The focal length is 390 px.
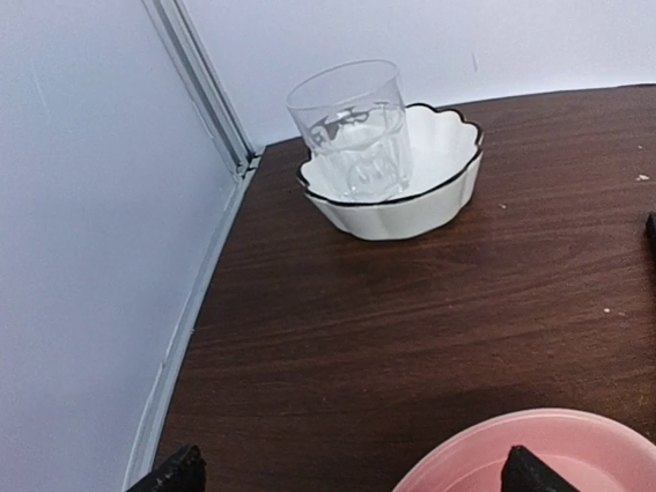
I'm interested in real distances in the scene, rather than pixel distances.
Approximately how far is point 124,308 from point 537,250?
309 mm

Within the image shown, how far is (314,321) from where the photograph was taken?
0.24 meters

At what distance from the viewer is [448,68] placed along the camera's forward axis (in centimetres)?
40.1

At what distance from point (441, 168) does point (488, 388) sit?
191mm

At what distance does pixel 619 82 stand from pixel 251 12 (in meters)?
0.45

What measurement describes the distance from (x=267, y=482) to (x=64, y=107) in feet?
0.98

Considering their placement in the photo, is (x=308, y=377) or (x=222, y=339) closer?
(x=308, y=377)

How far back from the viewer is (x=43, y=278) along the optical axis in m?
0.21

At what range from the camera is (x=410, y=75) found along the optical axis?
41.4cm

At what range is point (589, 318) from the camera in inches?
7.03

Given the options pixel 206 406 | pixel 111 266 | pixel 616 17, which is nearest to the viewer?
pixel 206 406

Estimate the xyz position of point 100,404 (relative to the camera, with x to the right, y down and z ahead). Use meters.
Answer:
(-0.166, 0.111, 0.232)

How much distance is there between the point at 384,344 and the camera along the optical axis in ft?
0.71

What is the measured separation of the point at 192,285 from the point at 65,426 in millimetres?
198

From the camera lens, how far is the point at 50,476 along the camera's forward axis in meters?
0.17

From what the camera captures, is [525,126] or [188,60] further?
[188,60]

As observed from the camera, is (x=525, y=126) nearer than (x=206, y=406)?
No

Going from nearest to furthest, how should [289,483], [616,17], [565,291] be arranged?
[289,483] → [565,291] → [616,17]

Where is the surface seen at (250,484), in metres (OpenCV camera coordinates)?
(-0.043, 0.124, 0.176)

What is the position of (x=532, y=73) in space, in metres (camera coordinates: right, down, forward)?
(0.235, -0.206, 0.383)

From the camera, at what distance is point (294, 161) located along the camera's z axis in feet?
1.36

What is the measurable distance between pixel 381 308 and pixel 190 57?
37.4 centimetres

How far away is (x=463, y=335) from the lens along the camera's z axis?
20.2cm
